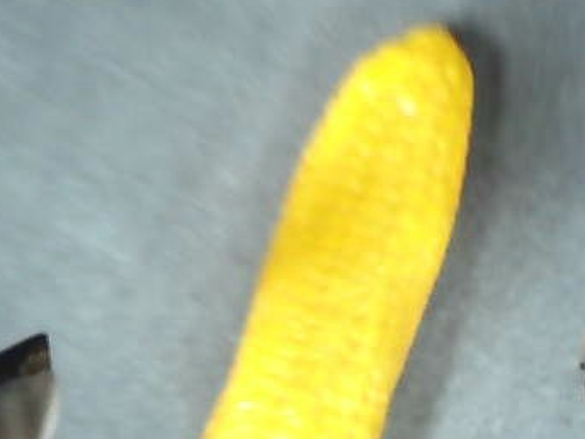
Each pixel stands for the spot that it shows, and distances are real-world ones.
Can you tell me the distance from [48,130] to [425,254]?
0.117 meters

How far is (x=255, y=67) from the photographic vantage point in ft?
0.670

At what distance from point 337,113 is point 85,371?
10.5cm

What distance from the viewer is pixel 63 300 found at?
221 millimetres

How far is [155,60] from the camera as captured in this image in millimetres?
212

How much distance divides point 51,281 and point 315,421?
9.7cm

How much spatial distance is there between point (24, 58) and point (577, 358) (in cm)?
17.0

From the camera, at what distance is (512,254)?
188 millimetres

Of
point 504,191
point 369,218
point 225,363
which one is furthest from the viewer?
point 225,363

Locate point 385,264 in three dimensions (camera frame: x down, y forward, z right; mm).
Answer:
(10, 165, 20)

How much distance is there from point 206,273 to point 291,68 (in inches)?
2.34

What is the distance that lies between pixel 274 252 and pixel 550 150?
72 millimetres

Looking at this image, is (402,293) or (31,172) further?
(31,172)

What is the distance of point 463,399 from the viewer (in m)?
0.192

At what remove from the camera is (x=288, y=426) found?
16.4cm

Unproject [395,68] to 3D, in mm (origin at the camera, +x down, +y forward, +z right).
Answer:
(-33, 169, 23)

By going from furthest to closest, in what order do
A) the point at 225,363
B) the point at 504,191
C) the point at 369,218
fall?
the point at 225,363 → the point at 504,191 → the point at 369,218

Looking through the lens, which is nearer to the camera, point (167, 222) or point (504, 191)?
point (504, 191)

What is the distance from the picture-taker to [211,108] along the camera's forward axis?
208mm

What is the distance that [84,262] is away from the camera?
21.9cm

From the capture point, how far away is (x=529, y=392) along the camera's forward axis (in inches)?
7.37

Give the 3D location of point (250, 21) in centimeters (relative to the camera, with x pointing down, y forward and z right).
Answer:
(-5.3, 20.5, -1.1)

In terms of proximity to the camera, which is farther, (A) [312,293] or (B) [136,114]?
(B) [136,114]
